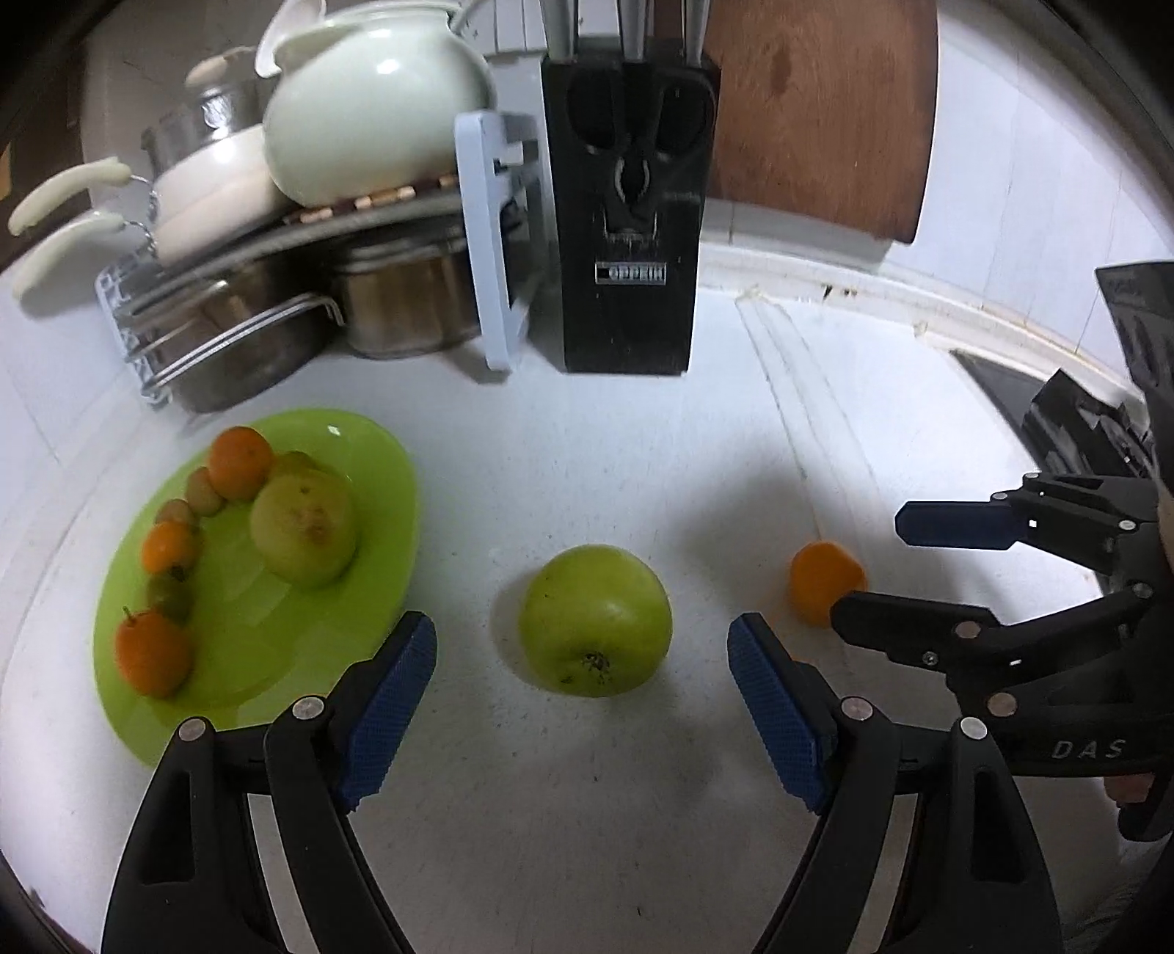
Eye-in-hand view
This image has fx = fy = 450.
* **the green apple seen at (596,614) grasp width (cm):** 5
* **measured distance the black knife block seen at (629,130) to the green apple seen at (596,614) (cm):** 21
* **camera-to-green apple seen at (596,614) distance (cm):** 12
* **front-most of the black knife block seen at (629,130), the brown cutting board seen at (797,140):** black knife block
